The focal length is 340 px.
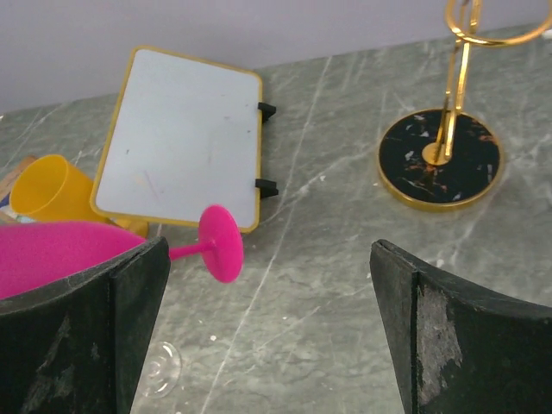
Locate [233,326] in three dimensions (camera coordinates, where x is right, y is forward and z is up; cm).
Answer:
(-6.4, 43.8, -15.8)

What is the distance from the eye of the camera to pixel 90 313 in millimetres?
88

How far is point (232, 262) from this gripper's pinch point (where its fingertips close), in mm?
159

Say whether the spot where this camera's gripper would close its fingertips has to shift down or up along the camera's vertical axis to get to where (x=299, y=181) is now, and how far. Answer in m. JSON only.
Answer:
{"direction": "up", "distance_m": 0.051}

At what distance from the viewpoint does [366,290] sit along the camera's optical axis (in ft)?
1.364

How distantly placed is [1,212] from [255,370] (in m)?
0.580

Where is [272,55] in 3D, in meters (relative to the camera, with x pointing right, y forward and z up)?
(-0.019, 0.618, 0.272)

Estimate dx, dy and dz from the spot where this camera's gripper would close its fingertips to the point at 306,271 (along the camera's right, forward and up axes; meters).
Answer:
(0.035, 0.296, -0.071)

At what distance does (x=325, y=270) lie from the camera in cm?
43.9

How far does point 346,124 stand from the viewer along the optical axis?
533 mm

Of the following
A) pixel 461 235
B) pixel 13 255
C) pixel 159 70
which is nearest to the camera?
pixel 13 255

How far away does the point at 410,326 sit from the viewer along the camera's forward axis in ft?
0.341

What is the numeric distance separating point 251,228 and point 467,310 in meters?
0.394

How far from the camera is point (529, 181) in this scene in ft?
1.390

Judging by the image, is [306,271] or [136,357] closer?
[136,357]

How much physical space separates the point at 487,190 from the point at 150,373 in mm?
486

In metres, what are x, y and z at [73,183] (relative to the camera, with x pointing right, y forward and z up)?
(-0.252, 0.405, 0.026)

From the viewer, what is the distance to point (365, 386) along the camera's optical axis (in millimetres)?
371

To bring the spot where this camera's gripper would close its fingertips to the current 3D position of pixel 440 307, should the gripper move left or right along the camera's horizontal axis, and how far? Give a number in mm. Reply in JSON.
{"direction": "right", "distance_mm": 43}

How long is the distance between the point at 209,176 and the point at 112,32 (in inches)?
13.84

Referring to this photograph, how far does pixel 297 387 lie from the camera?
0.388 metres

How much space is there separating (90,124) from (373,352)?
2.231 feet

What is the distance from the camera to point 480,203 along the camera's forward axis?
1.399ft

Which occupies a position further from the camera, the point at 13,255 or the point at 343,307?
the point at 343,307

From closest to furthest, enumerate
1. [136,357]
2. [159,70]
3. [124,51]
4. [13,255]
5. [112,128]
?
1. [136,357]
2. [13,255]
3. [112,128]
4. [159,70]
5. [124,51]

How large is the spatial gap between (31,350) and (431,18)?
2.088 feet

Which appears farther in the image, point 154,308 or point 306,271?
point 306,271
